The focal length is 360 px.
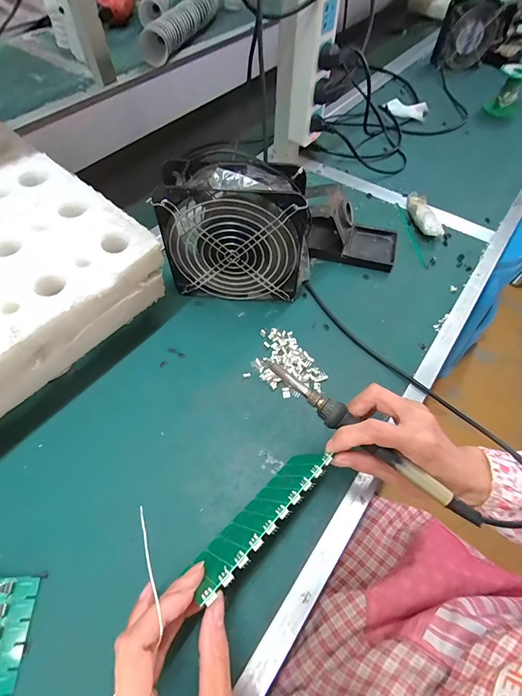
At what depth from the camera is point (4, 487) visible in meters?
0.321

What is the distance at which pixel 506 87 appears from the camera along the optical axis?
28.33 inches

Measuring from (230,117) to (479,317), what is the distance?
948 mm

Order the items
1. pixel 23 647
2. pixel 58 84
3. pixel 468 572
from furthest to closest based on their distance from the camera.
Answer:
pixel 58 84, pixel 468 572, pixel 23 647

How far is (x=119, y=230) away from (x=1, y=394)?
0.178m

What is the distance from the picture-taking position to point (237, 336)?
1.385 feet

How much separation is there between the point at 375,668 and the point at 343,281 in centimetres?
40.7

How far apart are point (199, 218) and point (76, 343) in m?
0.170

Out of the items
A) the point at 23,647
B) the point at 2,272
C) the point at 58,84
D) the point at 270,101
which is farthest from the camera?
the point at 58,84

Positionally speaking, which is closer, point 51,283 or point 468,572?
point 51,283

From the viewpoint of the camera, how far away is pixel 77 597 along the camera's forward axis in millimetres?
287

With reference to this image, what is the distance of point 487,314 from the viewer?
3.660 ft

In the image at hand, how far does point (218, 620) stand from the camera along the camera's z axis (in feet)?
0.715

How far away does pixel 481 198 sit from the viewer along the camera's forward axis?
1.020 meters

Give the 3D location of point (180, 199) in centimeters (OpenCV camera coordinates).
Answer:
(-7.8, -14.4, 34.4)

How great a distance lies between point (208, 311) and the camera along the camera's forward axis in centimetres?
44.0

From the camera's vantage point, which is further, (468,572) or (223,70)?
(223,70)

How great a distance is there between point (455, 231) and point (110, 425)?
0.532 meters

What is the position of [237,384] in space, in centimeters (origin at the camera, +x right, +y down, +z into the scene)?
(-2.6, 4.0, 38.6)

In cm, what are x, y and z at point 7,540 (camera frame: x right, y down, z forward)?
(-21.1, 16.0, 29.6)

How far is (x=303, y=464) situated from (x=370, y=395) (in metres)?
0.081

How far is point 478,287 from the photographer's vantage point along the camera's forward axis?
0.461 m

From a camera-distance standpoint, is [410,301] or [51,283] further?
[410,301]
